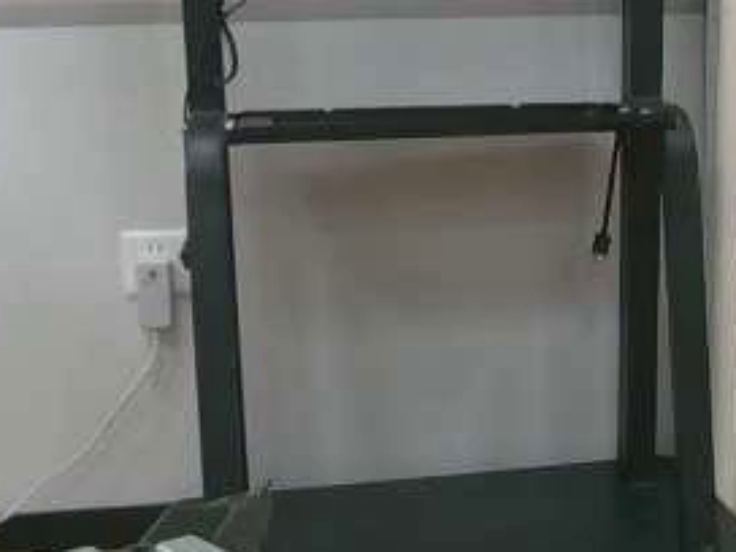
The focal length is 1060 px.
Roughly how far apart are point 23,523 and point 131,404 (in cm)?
21.8

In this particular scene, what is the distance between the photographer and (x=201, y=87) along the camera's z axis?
1215 mm

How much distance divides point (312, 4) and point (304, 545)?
66.5cm

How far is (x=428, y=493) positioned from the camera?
1.397 metres

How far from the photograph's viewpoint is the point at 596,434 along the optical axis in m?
1.487

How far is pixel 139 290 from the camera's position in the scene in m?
1.382

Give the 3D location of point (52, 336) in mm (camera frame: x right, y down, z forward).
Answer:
(-405, 79, 1419)

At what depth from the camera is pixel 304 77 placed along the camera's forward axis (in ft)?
4.475

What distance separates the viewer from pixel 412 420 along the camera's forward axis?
4.812ft

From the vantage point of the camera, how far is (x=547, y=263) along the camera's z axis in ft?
4.696

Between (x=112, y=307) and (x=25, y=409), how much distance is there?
0.180 m

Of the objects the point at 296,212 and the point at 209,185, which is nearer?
the point at 209,185

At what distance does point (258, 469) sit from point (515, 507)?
1.179 feet

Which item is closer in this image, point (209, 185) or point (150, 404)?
point (209, 185)

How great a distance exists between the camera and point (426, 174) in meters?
1.395

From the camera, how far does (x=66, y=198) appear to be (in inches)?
54.35

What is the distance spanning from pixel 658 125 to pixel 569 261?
1.112 feet

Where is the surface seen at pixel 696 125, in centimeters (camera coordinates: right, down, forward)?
(43.5, -19.9, 137.1)

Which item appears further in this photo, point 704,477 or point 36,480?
point 36,480

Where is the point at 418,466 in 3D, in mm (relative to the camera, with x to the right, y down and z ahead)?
(71, 266, 1480)

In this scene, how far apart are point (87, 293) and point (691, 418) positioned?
77.4 centimetres
